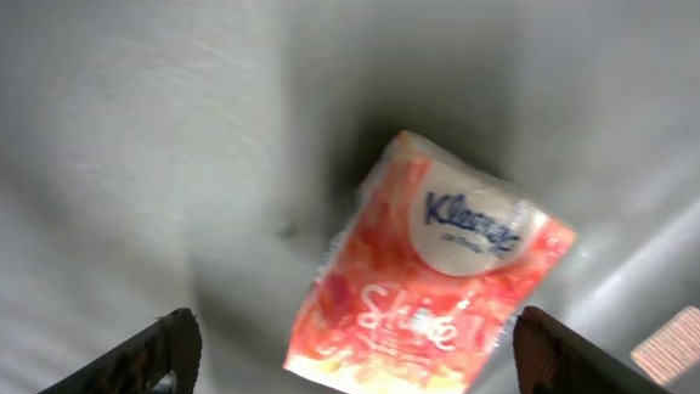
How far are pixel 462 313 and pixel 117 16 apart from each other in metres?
0.121

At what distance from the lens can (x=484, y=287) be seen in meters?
0.108

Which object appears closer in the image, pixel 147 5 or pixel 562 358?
pixel 562 358

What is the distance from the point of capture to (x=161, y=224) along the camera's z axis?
0.404 feet

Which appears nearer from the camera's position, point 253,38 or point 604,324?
point 253,38

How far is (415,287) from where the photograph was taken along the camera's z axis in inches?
4.21

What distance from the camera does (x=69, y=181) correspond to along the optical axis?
117 mm

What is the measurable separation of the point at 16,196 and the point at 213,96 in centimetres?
6.7

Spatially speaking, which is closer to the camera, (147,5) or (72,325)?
(147,5)

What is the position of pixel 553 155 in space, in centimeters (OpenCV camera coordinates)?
(6.3, -1.3, 12.0)

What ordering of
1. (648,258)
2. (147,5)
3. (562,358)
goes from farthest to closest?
(648,258) > (147,5) > (562,358)

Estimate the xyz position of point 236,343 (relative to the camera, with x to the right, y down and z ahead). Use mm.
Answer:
(-40, 52, 142)

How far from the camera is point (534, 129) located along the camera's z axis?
4.57 inches

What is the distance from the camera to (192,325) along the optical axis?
0.309 feet

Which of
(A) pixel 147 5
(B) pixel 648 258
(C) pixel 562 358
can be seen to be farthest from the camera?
(B) pixel 648 258

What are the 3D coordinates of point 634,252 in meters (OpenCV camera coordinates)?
(0.099, 0.019, 0.133)

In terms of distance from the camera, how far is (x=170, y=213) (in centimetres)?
12.2

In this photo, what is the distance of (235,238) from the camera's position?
126mm

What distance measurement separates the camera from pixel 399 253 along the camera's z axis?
10.4cm

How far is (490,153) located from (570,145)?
25 millimetres

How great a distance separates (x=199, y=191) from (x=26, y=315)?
0.077 m

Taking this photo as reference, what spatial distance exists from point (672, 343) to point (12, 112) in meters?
0.213

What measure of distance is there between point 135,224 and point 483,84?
112mm
